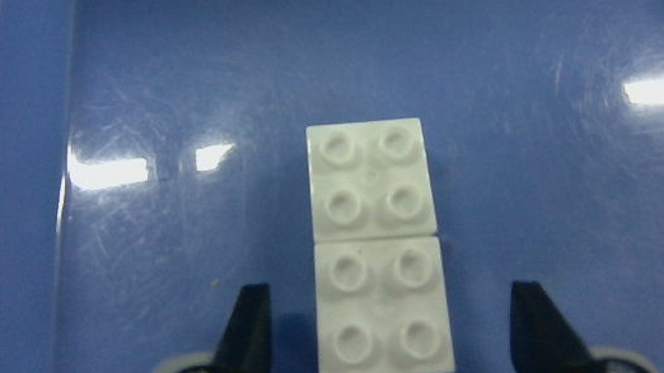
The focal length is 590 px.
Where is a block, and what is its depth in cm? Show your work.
Pixel: (384, 327)
Edge pixels: (317, 313), (446, 305)
Span in the image = sqrt((446 - 317)^2 + (313 - 305)^2) = 129 px
Actual span: about 3.2 cm
Distance = focal length * actual span / span in the image = 590 * 3.2 / 129 = 14.6 cm
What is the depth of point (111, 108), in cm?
18.5
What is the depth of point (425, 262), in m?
0.147
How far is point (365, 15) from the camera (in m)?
0.203
